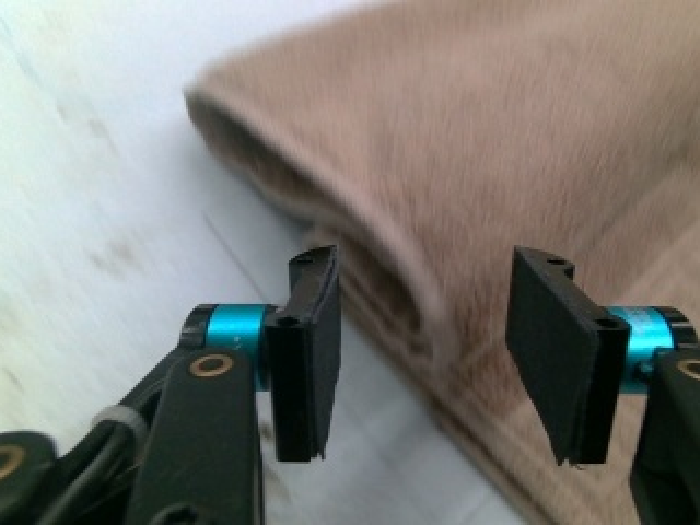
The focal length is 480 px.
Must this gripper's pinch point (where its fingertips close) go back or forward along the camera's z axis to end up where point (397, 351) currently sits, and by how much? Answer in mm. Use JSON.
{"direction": "forward", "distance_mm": 28}

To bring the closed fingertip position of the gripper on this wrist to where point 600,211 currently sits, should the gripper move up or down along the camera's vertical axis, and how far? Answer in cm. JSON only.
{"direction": "up", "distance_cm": 2.5}

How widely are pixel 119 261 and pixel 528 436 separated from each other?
0.130m

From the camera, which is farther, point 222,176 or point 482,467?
point 222,176

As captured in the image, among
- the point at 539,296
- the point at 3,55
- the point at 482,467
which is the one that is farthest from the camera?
the point at 3,55

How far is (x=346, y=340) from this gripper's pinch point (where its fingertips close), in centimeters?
3.7

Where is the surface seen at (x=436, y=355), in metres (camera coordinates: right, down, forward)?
(0.024, 0.025, 0.129)

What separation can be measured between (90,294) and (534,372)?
0.397 feet

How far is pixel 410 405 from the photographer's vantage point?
5.25 inches

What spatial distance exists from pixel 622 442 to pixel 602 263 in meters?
0.061

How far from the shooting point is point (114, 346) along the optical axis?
0.133 metres

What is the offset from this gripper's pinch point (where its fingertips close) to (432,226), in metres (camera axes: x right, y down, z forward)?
(0.004, -0.017, 0.007)

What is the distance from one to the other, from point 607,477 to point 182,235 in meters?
0.145

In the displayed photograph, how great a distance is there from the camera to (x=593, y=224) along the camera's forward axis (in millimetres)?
158

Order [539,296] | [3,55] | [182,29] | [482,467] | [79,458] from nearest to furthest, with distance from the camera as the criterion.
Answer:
[79,458]
[539,296]
[482,467]
[3,55]
[182,29]

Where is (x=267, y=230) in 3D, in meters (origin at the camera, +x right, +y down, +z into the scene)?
(-0.027, -0.010, 0.158)

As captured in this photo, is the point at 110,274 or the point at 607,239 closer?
the point at 110,274

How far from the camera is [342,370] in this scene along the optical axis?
137mm

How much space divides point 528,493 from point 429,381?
0.039 metres

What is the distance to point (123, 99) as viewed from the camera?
18.1cm

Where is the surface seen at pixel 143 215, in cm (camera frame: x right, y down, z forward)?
(-6.6, -1.5, 15.6)

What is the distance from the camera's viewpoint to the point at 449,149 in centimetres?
13.6

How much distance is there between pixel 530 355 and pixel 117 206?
0.133 m

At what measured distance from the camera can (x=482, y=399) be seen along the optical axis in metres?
0.135

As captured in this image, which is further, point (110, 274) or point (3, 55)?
point (3, 55)

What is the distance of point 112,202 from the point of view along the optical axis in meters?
0.157

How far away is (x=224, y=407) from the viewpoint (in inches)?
2.45
